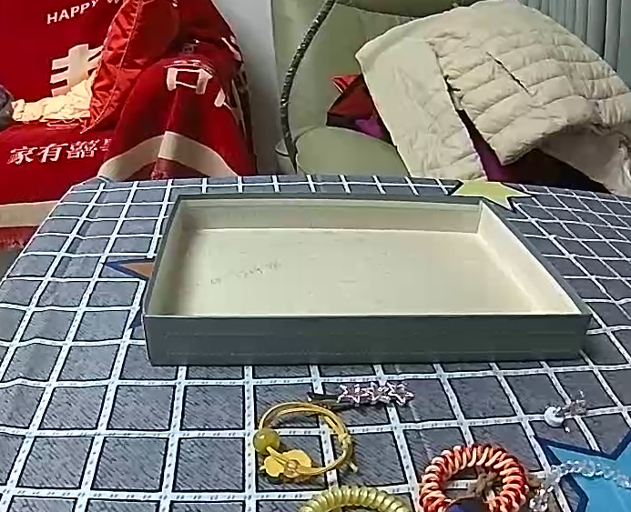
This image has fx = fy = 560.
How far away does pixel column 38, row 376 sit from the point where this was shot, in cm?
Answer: 30.3 centimetres
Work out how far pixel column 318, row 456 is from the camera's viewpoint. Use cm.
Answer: 26.8 centimetres
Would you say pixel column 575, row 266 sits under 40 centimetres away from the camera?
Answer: no
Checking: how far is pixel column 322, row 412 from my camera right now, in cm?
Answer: 28.7 centimetres
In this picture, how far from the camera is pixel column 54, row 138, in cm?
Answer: 116.0 centimetres
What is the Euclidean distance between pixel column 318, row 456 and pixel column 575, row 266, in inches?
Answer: 13.9 inches
